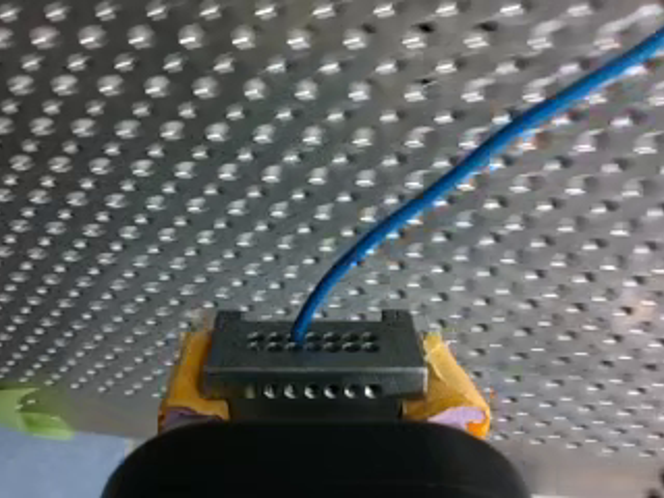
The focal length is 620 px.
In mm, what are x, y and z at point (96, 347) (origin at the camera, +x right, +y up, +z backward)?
(-148, -62, -386)

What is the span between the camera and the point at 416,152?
0.810 feet

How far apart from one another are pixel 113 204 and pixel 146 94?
0.227 ft

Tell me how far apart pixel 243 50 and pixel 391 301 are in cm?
14.2

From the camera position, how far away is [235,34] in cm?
22.4

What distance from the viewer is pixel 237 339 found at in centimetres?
12.3

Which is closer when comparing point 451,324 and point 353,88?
point 353,88

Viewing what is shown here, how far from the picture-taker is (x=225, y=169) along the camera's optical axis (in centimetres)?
26.8

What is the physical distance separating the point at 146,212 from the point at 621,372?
0.809ft

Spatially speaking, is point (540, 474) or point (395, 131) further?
point (540, 474)

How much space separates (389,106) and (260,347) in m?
0.139

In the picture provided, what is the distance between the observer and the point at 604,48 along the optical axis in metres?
0.209

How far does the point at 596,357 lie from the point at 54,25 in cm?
28.3

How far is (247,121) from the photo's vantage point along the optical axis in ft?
0.813

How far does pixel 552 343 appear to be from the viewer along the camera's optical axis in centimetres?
31.2

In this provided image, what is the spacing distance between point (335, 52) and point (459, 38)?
0.139ft

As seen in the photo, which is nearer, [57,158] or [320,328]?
[320,328]

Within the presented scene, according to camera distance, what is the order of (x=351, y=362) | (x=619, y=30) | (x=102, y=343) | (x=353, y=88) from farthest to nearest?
(x=102, y=343) → (x=353, y=88) → (x=619, y=30) → (x=351, y=362)

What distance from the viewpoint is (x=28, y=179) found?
29.1 centimetres

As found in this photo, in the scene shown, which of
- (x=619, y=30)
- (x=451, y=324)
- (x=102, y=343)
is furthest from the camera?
(x=102, y=343)

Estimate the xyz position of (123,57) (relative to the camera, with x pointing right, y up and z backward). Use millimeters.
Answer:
(-79, 73, -237)

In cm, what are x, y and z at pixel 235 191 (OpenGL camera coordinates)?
(-4.3, 2.5, -27.6)

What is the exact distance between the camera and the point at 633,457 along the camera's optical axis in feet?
1.212
